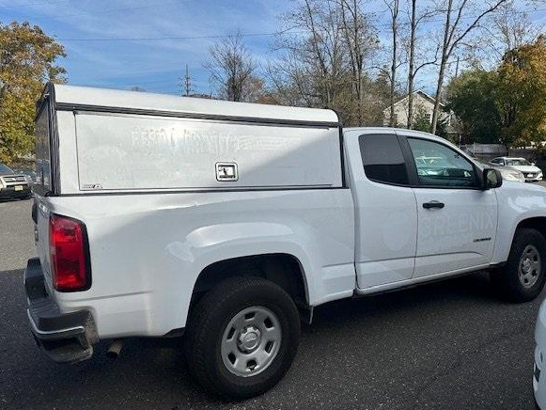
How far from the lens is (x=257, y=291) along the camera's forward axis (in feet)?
9.48

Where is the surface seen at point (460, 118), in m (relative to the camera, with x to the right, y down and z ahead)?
(16.86, -7.75, 39.34)

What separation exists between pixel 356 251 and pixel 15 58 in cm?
3039

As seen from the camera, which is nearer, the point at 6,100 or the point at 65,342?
the point at 65,342

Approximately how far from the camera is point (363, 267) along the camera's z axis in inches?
137

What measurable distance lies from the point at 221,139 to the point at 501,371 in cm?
268

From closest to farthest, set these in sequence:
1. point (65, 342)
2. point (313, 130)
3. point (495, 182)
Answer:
point (65, 342) < point (313, 130) < point (495, 182)

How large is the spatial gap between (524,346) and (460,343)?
0.51 meters

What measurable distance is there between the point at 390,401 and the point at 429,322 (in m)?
1.49

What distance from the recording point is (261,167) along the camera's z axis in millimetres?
3005

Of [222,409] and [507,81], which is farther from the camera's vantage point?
[507,81]

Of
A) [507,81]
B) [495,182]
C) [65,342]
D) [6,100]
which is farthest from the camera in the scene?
[507,81]

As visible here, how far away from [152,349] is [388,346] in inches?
80.4

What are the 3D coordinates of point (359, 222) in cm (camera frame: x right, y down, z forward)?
(68, 14, 339)

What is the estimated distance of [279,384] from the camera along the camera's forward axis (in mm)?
3165

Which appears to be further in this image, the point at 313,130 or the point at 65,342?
the point at 313,130

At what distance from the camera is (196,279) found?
2.76 m

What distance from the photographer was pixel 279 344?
306cm

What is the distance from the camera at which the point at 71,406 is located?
2917 millimetres

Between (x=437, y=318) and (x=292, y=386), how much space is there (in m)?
1.89

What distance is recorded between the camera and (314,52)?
28072 millimetres

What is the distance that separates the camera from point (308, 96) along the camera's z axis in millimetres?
28360

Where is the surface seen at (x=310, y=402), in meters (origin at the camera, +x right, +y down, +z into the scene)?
(0.25, 1.34, 2.92)
